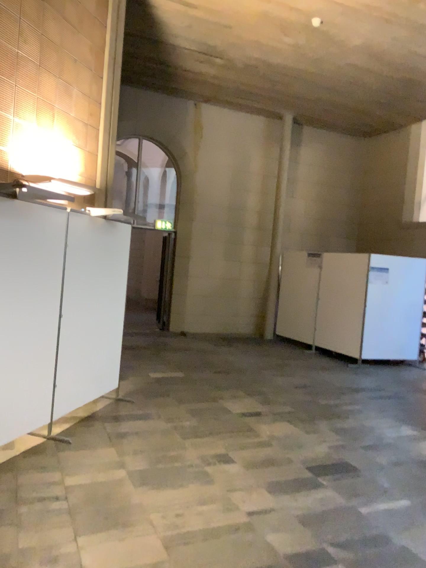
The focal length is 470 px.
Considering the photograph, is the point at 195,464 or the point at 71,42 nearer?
the point at 195,464

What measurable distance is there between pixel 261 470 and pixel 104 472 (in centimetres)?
122

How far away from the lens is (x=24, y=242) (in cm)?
344

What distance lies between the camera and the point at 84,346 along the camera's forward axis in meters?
4.37

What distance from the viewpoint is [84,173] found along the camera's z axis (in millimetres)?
4504

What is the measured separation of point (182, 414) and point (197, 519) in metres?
1.94

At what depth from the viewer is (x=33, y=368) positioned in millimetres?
3643

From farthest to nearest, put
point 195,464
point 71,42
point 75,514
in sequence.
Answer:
point 71,42
point 195,464
point 75,514

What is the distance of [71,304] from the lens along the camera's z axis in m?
4.09

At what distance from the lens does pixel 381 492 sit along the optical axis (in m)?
3.53

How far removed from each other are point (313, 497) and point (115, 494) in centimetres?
139

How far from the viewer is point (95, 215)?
4293 mm

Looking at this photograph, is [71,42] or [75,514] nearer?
[75,514]

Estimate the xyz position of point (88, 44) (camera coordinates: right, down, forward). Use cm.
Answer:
(-117, -221, 445)

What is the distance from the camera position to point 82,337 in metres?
4.31

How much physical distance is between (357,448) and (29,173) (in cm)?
376

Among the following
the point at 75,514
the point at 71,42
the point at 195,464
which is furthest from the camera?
the point at 71,42

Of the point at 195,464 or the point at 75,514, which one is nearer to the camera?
the point at 75,514

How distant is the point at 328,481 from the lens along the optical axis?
11.9 feet

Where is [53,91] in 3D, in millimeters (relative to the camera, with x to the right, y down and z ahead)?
(-1340, -1575, 3957)

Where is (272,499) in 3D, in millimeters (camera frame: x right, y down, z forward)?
(424, 1546, 3275)

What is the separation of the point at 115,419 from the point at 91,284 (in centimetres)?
135

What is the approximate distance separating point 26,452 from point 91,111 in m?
3.13
